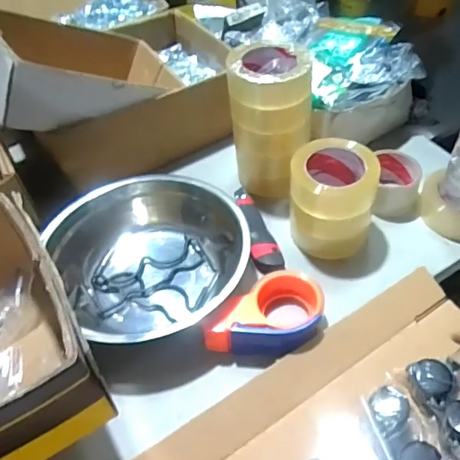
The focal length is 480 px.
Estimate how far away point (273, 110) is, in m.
0.634
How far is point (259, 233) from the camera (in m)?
0.656
